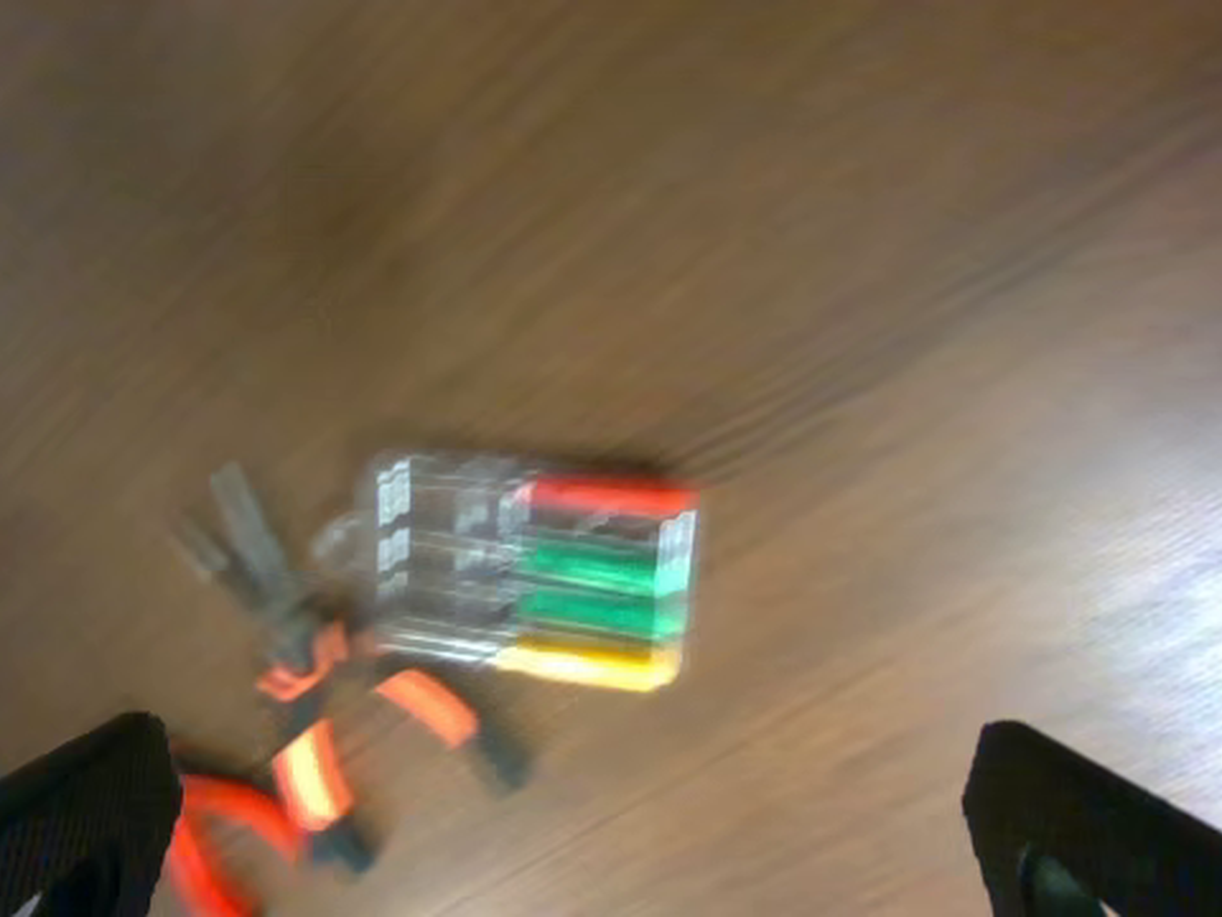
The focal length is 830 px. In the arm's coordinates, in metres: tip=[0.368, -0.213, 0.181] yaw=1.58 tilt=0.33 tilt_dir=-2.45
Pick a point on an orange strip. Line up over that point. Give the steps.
Orange strip: at (411, 689)
Where the gripper would land: (691, 462)
Error right in the image ≈ -0.103 m
Error up in the image ≈ -0.092 m
Image right, in the arm's axes = (cos(yaw), sin(yaw)) = (cos(1.58), sin(1.58)) = (-0.009, 1.000)
Image up, in the arm's axes = (-sin(yaw), cos(yaw)) = (-1.000, -0.009)
Move = error right · image right + error up · image up = -0.103 · (-0.009, 1.000) + (-0.092) · (-1.000, -0.009) = (0.093, -0.102) m
New position = tip + move = (0.368, -0.213) + (0.093, -0.102) = (0.461, -0.315) m
Distance to move = √(0.093² + (-0.102)²) = 0.138 m
Lined up already (within 0.02 m)? 0.138 ≥ 0.02, so no
